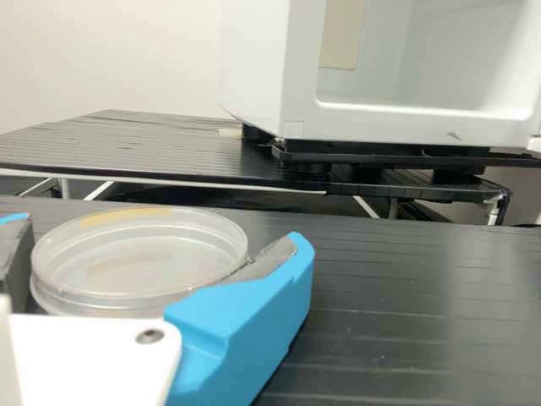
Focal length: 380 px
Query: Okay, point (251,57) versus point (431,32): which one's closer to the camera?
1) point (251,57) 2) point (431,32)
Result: 1
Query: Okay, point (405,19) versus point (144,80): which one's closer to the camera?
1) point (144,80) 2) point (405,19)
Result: 2
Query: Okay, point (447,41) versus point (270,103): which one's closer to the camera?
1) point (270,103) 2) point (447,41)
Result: 1
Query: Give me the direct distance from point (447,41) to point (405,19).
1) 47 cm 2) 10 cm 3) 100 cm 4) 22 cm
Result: 2
